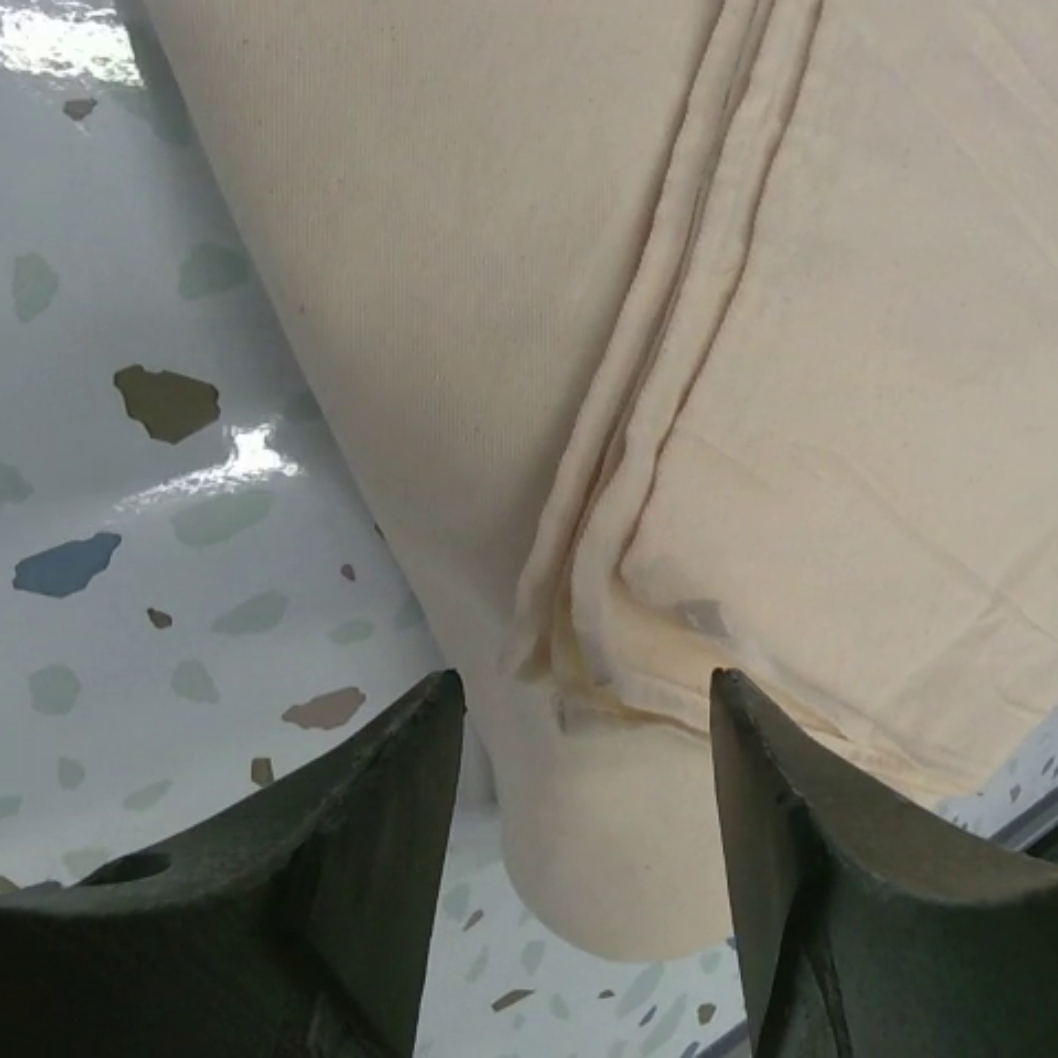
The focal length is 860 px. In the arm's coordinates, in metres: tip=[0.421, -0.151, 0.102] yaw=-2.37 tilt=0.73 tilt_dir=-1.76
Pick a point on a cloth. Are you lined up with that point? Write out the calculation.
Cloth: pixel (706, 320)
Going straight down, the gripper lands at: (460, 569)
Gap right in the picture ~ 0.050 m
Gap up in the picture ~ 0.050 m
Picture right, in the arm's axes = (cos(yaw), sin(yaw)) = (cos(-2.37), sin(-2.37)) = (-0.717, -0.697)
Picture up, in the arm's axes = (-sin(yaw), cos(yaw)) = (0.697, -0.717)
Move = gap right * picture right + gap up * picture up = 0.050 * (-0.717, -0.697) + 0.050 * (0.697, -0.717) = (-0.001, -0.071) m
New position = tip + move = (0.421, -0.151) + (-0.001, -0.071) = (0.420, -0.222) m
Length of the move = sqrt((-0.001)**2 + (-0.071)**2) = 0.071 m
Lined up (within 0.02 m)? 0.071 >= 0.02, so no
